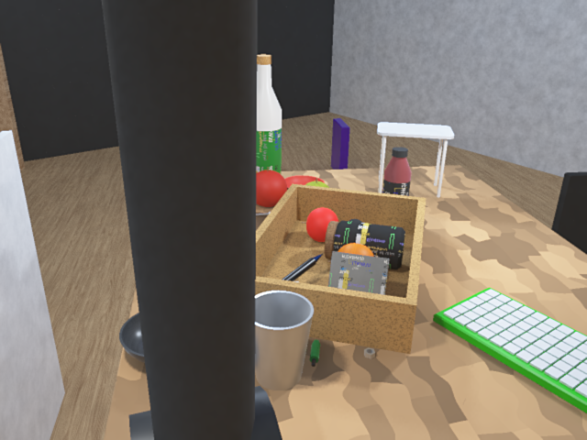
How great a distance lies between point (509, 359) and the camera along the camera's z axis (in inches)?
26.29

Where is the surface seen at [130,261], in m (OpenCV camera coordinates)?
(-0.694, 0.178, 2.265)

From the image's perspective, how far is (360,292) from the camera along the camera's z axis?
68.8cm

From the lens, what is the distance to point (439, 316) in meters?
0.749

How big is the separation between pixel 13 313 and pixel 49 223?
1553mm

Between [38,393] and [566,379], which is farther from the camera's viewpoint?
[38,393]

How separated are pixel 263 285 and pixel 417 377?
0.227 metres

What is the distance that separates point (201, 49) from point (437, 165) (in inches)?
42.87

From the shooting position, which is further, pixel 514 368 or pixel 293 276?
pixel 293 276

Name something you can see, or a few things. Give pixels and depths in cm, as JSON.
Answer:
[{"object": "box", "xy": [359, 272], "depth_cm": 76.8}, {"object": "plug", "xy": [315, 352], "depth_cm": 67.5}, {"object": "jar", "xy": [369, 237], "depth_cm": 86.3}, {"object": "cup", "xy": [281, 344], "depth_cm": 58.9}]

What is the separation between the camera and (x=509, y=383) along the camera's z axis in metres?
0.645

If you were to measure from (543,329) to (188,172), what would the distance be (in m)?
0.623

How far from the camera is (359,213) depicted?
1.031 m

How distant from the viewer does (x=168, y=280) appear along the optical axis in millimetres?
296

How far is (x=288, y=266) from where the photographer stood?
89.7cm

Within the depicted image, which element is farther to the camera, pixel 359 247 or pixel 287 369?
pixel 359 247

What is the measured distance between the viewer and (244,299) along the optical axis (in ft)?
1.062

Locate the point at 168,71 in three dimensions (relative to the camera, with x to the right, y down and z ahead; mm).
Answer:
(-57, -67, 242)
